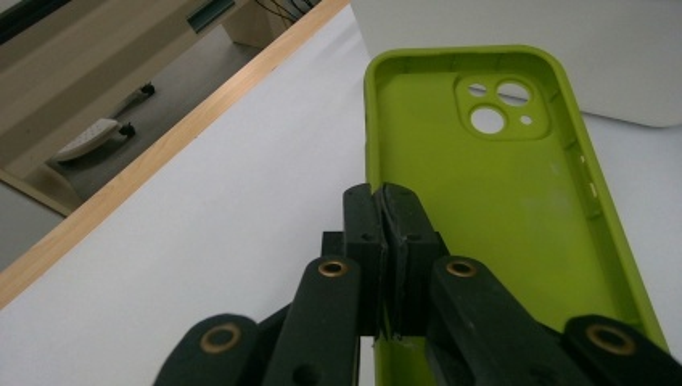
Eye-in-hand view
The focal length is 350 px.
How much distance lies between the spot at pixel 61,142 and the spot at pixel 71,124, point to point, in centimetres? Format: JSON
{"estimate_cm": 6.9}
Work out how far the spot at pixel 26,87 is from the camera's viewpoint. Report lengths in centimetres. Format: JSON
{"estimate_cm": 107.0}
In this picture, how far from the camera is the spot at pixel 661,63, in centimetres? Format: JSON
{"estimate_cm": 19.3}
Out of the spot at pixel 221,58 and the spot at pixel 113,250, which is closer in? Format: JSON
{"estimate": "spot at pixel 113,250"}
What's the straight distance from the spot at pixel 221,58 over to the spot at pixel 113,250, in centimetres? Format: JSON
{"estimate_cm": 182.2}
